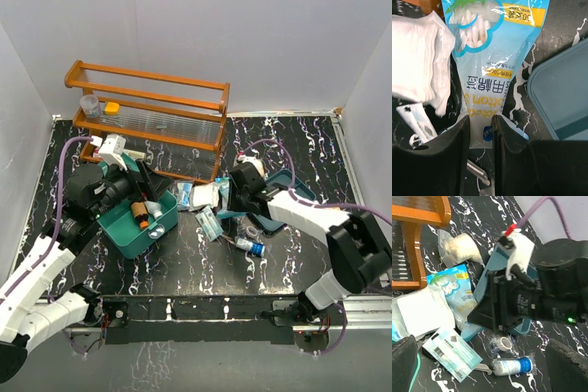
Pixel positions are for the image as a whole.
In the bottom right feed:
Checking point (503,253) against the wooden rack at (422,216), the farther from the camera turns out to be point (503,253).
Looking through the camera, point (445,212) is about 14.3 inches away.
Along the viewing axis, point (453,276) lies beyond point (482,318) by 3.2 inches.
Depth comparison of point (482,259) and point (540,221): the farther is point (540,221).
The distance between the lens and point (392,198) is 14.1 inches.
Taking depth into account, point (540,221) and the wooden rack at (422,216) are 22.8 inches apart.
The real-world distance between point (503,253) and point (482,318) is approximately 11.3 inches.
